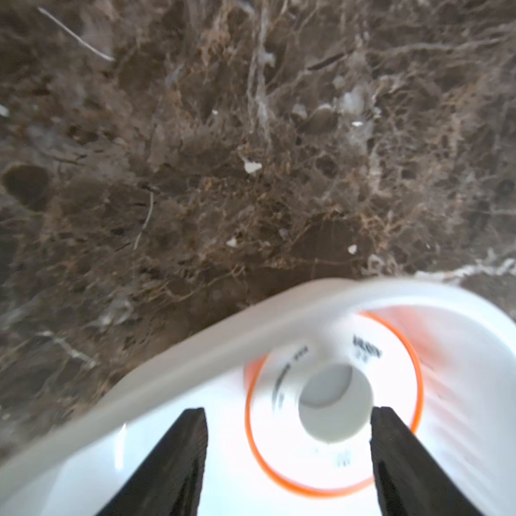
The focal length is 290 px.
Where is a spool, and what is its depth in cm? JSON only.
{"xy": [317, 385], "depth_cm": 11.8}
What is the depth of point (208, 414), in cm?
12.8
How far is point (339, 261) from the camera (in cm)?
13.4
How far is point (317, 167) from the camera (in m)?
0.13
